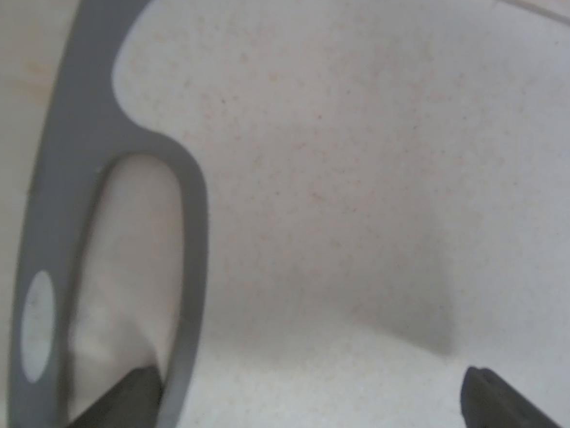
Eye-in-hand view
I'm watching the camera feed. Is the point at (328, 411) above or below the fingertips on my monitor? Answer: below
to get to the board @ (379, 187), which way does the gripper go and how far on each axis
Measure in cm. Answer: 2.2 right, 4.8 up, 1.7 forward
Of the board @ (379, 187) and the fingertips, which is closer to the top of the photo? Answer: the board @ (379, 187)
